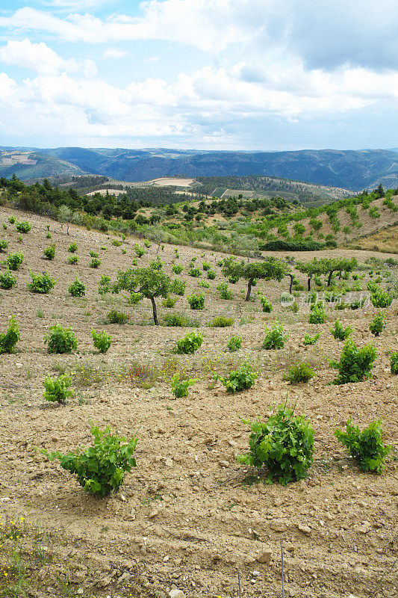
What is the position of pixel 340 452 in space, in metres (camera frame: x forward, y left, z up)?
(5.08, -2.15, -2.33)

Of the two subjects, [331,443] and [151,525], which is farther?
[331,443]

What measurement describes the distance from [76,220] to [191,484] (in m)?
35.5

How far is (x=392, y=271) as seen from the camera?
1436 inches

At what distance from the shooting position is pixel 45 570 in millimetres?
3650

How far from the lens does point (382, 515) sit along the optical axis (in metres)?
3.88

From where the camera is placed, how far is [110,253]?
29.0m

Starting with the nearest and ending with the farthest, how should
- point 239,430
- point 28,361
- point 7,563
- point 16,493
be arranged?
point 7,563 → point 16,493 → point 239,430 → point 28,361

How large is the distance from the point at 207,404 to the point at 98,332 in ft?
24.5

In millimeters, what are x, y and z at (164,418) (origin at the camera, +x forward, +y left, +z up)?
(6457, 664, -2318)

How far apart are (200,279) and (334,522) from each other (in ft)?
79.6

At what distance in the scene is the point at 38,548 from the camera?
12.5 feet

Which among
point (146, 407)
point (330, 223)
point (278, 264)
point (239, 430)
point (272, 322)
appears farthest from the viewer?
point (330, 223)

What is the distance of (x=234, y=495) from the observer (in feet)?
14.7

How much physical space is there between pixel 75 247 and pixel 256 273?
13.9 metres

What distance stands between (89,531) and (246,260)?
124 feet

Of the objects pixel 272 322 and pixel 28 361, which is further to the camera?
pixel 272 322

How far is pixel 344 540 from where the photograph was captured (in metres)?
3.65

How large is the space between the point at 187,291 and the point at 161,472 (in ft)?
62.2

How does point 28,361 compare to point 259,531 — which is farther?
point 28,361

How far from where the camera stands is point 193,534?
3906mm

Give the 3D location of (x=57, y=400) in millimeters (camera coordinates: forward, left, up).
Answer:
(7309, 3090, -2215)

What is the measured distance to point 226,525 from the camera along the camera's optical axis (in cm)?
400
